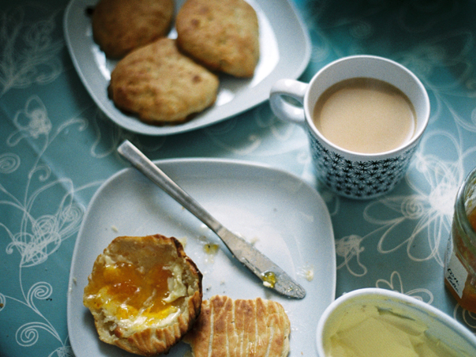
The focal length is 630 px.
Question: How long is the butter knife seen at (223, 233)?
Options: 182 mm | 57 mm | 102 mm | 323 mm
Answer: 182 mm

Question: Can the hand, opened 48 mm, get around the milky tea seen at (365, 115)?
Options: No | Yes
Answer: No

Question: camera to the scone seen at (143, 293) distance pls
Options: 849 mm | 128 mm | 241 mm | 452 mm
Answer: 452 mm

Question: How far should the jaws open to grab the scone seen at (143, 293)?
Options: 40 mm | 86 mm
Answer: 86 mm

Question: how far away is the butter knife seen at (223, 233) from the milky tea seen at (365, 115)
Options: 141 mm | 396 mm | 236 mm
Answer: 141 mm

